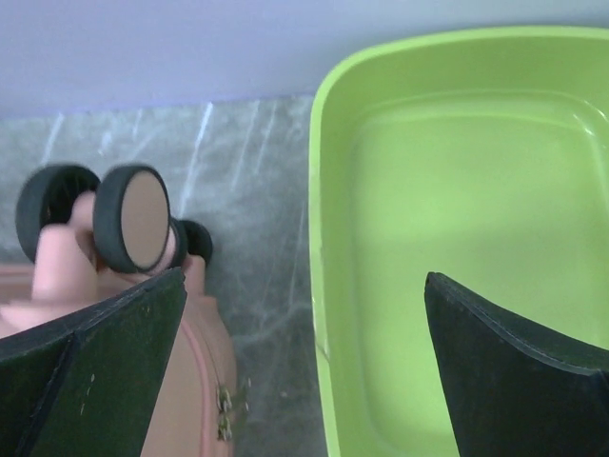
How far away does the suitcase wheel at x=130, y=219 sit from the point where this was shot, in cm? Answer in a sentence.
Relative to the camera, the suitcase wheel at x=130, y=219 sits at a depth of 19.6 cm.
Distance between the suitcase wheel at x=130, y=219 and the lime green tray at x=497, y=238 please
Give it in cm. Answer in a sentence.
The segment joining the suitcase wheel at x=130, y=219 and the lime green tray at x=497, y=238 has a length of 29.9 cm.
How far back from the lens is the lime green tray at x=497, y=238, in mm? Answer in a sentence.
Along the camera's viewing axis, the lime green tray at x=497, y=238 is 357 mm out.
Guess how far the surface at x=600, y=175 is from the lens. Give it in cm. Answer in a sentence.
The distance from the camera to the surface at x=600, y=175 is 35.1 cm.
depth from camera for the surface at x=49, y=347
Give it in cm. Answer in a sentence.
The distance from the camera to the surface at x=49, y=347 is 7.8 cm.
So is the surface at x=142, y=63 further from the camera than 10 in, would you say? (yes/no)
Yes
